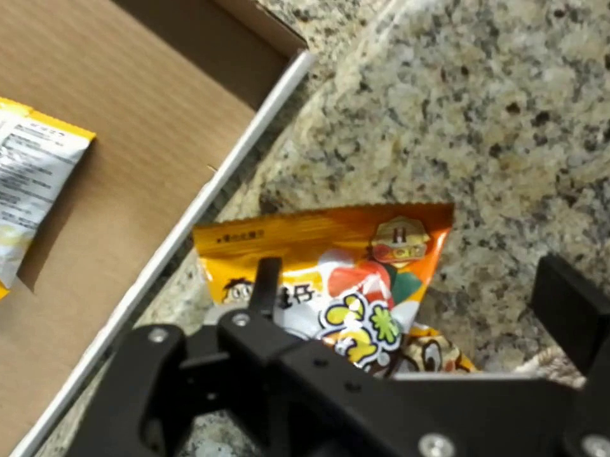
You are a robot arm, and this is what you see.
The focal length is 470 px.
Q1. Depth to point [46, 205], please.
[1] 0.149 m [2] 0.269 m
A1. 2

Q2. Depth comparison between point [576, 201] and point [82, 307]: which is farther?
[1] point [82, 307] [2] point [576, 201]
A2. 1

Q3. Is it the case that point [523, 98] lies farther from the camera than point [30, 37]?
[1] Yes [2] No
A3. 2

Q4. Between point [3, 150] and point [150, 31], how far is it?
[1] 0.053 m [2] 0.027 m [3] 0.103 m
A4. 3

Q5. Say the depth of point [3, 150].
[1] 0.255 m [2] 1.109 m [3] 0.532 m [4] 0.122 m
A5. 1

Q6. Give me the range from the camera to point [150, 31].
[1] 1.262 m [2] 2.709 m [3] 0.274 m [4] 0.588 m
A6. 3

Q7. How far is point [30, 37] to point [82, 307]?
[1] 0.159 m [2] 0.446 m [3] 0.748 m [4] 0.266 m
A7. 1

